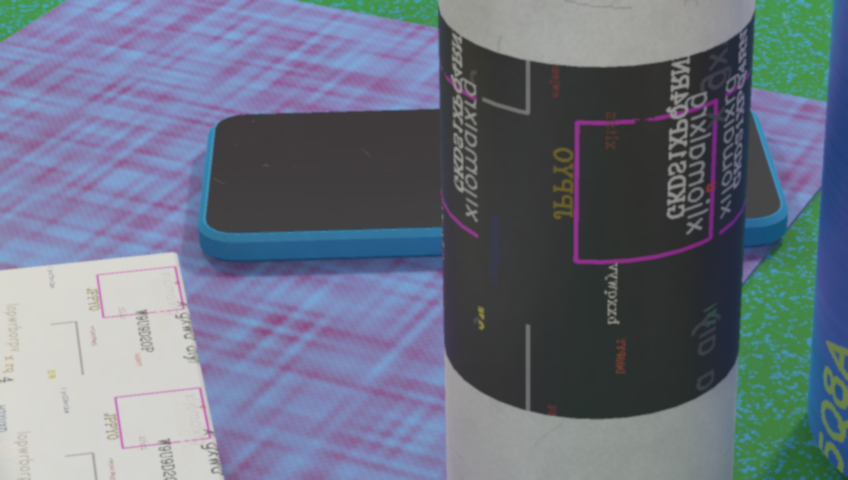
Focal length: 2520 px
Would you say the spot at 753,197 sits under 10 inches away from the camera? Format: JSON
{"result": false}

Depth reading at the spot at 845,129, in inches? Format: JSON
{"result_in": 19.8}

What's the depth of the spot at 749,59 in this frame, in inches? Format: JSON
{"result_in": 18.6}

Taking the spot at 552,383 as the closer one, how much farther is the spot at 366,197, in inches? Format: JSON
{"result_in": 6.1}

